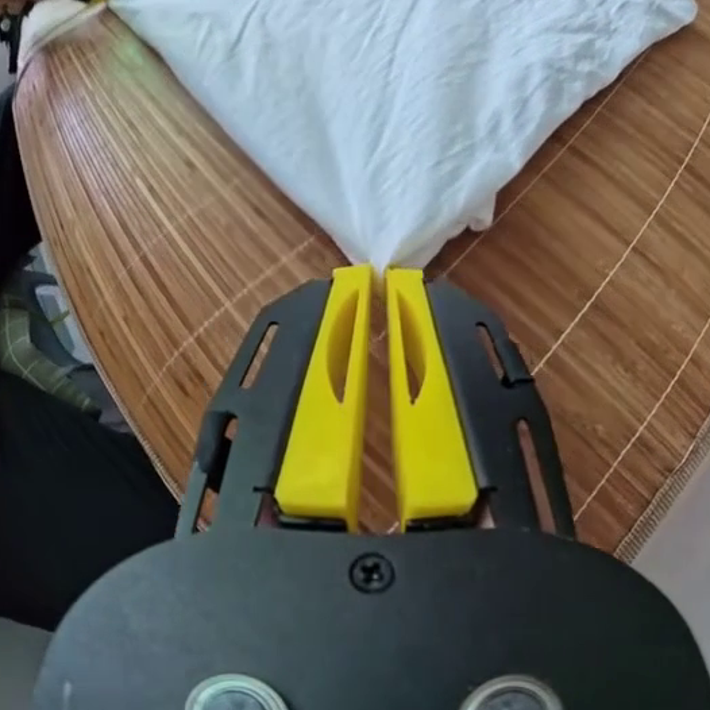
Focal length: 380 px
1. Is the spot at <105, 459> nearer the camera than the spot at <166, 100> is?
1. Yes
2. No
2. No
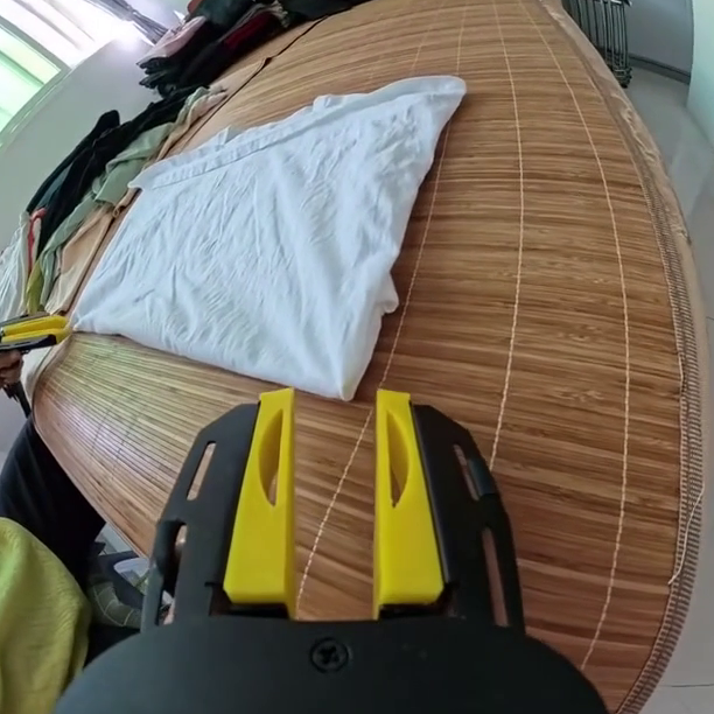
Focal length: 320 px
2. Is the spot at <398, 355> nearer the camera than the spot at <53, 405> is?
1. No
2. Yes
2. Yes
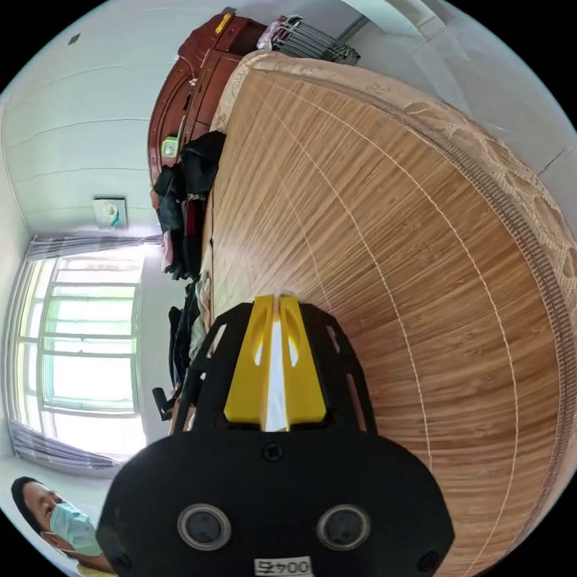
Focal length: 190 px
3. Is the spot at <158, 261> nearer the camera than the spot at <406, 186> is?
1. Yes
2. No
2. No
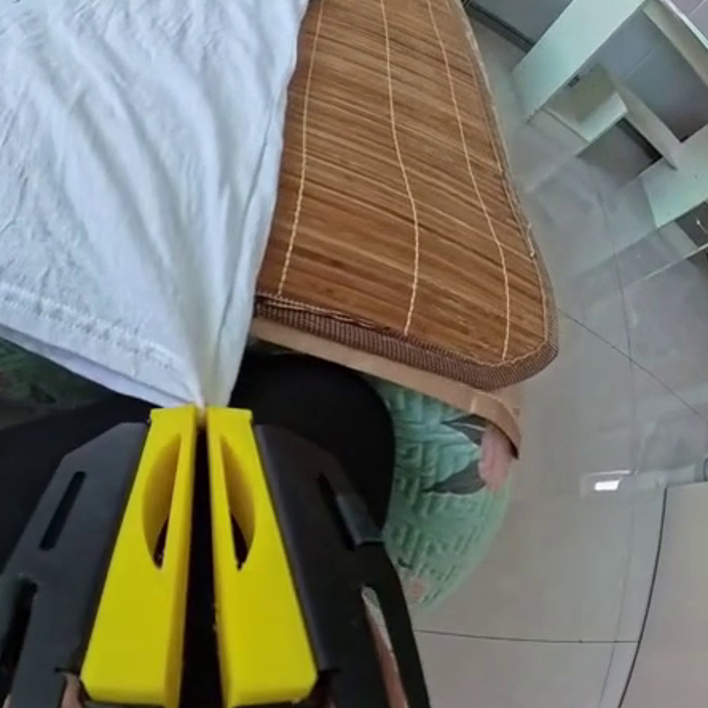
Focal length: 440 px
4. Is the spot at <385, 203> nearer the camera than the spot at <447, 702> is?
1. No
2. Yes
2. Yes
